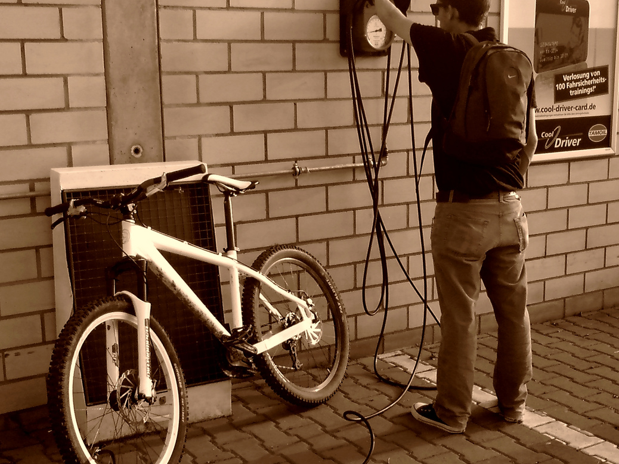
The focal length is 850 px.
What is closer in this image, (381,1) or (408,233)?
(381,1)

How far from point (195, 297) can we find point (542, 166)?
3.04m

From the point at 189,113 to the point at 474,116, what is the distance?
61.1 inches

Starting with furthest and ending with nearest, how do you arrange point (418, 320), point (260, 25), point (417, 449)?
point (418, 320) > point (260, 25) > point (417, 449)

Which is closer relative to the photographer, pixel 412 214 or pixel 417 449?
pixel 417 449

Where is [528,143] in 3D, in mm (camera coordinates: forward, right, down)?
(4164, 1067, -433)

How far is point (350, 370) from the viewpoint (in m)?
5.05

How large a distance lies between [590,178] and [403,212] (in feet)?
5.50

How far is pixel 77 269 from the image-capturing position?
3.92m

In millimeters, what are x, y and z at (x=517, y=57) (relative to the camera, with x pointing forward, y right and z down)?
(3782, 922, -773)

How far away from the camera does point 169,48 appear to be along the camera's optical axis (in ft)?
14.4

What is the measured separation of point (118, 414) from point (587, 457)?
2.12 metres

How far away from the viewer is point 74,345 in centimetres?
326

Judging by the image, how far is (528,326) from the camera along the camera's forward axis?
4.23m

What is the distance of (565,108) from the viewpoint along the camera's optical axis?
5956 mm

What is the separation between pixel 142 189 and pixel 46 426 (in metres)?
1.53

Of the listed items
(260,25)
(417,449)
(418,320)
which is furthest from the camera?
(418,320)

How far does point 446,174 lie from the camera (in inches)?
157

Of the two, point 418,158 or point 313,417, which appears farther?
point 418,158

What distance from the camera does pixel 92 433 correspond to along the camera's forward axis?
12.6 feet

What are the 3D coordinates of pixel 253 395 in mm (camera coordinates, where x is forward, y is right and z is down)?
(4662, -309, 906)

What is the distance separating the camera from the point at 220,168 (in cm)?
463

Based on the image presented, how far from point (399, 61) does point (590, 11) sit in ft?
5.49
